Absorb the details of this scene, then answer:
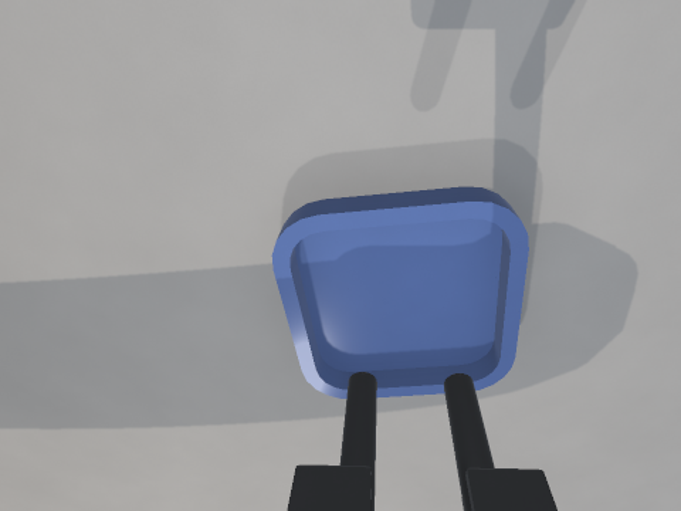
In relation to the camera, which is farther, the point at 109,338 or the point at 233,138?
the point at 109,338

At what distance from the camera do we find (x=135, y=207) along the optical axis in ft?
0.589

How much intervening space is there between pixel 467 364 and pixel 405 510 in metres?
0.168

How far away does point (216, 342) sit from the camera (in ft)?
0.721

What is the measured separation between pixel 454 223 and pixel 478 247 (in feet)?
0.057

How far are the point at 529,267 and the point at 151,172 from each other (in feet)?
0.570

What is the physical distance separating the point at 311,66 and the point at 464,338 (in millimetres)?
148

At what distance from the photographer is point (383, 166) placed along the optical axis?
6.28 inches

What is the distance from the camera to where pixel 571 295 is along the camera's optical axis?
185mm

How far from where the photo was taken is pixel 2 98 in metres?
0.159

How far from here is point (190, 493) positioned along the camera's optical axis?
306mm

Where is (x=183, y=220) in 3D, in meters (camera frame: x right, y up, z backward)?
(-0.069, 0.016, -0.181)

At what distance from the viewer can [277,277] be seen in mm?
174

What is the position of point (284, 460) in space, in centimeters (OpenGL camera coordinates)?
(-3.8, -14.3, -27.6)

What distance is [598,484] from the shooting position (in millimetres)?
269
